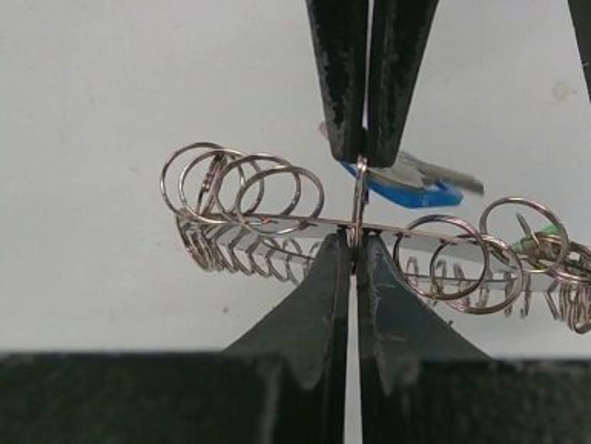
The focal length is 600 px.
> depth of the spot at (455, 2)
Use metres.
The camera sees the spot at (455, 2) at a depth of 0.396 metres.
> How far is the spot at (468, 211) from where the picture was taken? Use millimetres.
Relative to the camera, the spot at (468, 211) sits at a depth of 361 millimetres.
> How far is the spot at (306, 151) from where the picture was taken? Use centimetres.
Relative to the camera, the spot at (306, 151) sits at a depth of 41.2 centimetres.
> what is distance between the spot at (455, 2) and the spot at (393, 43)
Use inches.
The straight-line distance between the spot at (455, 2) and the spot at (393, 43) is 13.1 inches.
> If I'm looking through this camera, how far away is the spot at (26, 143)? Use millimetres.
Relative to the camera, the spot at (26, 143) sits at a depth of 511 millimetres.
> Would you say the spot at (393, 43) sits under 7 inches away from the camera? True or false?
True.
